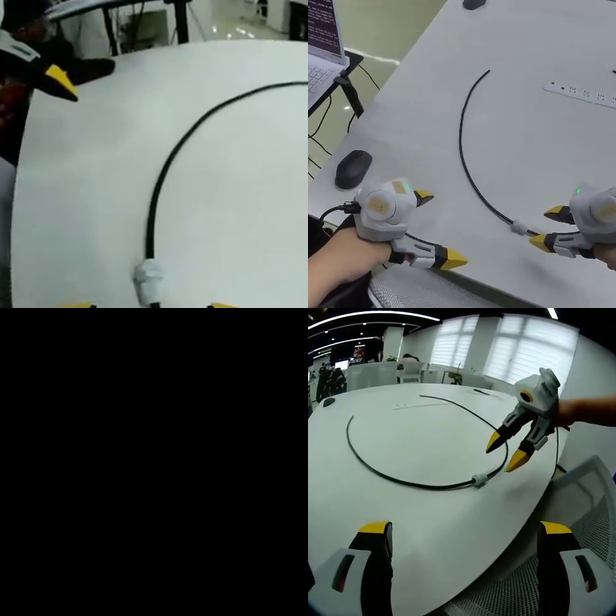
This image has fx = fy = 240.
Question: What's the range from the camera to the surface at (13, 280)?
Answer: 165 millimetres

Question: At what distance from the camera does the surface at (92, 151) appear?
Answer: 279 millimetres

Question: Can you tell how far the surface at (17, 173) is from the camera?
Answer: 267 millimetres

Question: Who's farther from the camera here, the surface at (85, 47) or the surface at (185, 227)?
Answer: The surface at (85, 47)

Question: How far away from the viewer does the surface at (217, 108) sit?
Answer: 316 millimetres

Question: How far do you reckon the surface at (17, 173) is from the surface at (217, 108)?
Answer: 277 millimetres

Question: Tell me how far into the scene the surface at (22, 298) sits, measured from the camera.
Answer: 153 millimetres

